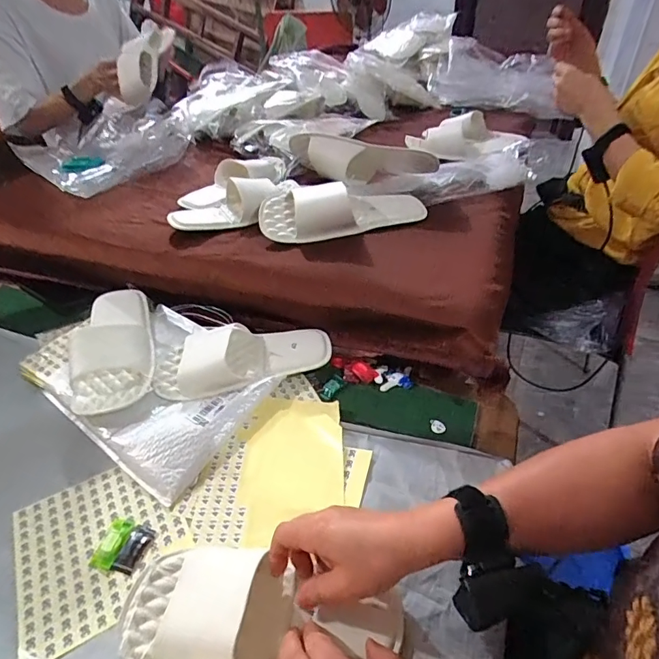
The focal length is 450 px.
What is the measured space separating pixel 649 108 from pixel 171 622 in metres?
1.00

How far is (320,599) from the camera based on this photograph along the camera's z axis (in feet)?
1.20

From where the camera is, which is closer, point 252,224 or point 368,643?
point 368,643

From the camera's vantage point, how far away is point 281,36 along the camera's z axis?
2.05 metres

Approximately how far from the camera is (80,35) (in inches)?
47.16

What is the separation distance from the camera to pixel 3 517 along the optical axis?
1.613 ft

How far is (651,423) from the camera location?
376 millimetres

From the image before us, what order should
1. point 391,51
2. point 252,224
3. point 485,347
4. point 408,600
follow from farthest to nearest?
point 391,51, point 252,224, point 485,347, point 408,600

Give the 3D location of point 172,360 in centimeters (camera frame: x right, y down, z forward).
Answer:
(-21.5, 4.3, 62.0)

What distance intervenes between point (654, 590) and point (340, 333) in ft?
1.36

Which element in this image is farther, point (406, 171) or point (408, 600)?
point (406, 171)

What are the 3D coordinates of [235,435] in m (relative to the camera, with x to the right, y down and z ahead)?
(-0.114, 0.129, 0.552)

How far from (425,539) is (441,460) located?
0.550ft

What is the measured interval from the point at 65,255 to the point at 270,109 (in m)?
0.56

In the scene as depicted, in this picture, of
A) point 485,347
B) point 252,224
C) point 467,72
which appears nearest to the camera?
point 485,347

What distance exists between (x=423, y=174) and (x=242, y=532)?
0.66m

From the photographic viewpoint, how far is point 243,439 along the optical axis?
1.795 ft

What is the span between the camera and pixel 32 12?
3.626 ft

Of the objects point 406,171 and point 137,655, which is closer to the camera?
point 137,655

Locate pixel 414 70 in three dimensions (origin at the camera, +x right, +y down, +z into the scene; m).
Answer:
(0.273, -0.830, 1.461)

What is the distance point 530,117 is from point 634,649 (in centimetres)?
121.9

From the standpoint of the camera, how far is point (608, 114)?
85.6 centimetres

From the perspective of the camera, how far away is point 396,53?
1.50 meters
